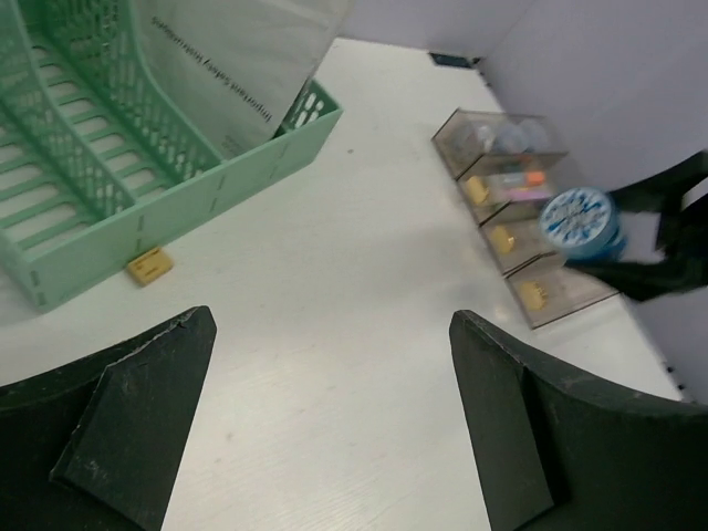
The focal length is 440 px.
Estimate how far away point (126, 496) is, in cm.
9.3
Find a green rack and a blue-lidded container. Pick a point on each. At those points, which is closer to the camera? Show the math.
Green rack: pixel (108, 174), depth ≈ 32.7 cm
Blue-lidded container: pixel (579, 221), depth ≈ 40.9 cm
Compare the depths: 32.7 < 40.9
Answer: green rack
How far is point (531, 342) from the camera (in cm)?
54.4
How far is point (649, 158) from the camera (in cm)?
69.5
